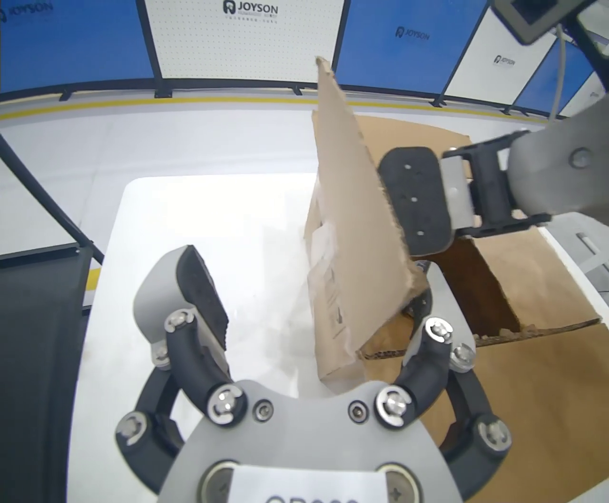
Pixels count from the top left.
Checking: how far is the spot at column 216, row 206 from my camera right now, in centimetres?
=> 43.4
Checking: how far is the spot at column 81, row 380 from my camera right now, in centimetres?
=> 24.8
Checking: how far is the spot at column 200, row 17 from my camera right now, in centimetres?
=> 147.4
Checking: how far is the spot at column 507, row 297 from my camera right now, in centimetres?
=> 23.9
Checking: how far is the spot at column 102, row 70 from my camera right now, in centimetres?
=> 153.8
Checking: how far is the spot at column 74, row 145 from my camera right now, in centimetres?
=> 131.0
